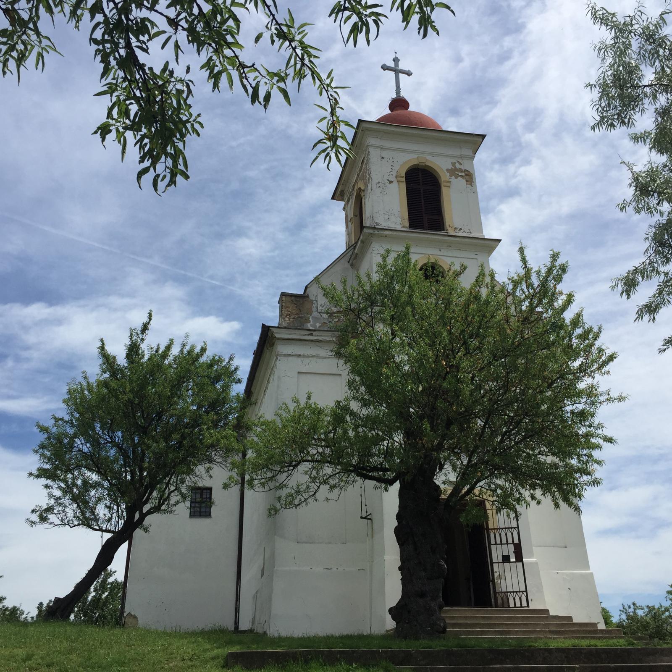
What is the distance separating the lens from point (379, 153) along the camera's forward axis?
2086 centimetres

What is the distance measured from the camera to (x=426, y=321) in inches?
491

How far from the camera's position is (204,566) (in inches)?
941

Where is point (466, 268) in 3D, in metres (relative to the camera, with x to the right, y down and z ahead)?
(3.45, -1.78, 18.00)

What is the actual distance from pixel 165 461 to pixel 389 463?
27.2 ft

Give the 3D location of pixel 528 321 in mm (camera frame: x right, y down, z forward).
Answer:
(3516, -272, 12453)

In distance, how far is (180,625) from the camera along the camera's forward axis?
22688mm

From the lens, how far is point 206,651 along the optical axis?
33.7 feet

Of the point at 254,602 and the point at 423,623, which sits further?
the point at 254,602

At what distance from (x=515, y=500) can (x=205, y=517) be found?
15576mm

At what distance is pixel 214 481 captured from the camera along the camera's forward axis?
2581 cm

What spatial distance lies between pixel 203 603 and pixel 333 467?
12.7 meters

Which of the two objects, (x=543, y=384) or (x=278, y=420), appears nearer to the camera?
(x=543, y=384)

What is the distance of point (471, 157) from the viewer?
2156 cm

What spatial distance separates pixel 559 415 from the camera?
11852 millimetres

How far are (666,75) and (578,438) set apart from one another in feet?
22.6

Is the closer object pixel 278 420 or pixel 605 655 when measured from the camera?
pixel 605 655

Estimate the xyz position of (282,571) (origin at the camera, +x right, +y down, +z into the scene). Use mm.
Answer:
(-1196, 5310, 15359)

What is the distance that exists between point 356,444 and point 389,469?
75 cm

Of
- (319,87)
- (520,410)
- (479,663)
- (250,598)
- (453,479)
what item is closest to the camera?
(319,87)

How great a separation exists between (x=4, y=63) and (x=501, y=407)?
8.98 m

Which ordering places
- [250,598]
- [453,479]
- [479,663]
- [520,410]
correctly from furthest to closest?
[250,598], [453,479], [520,410], [479,663]

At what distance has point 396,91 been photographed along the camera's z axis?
23.9 m
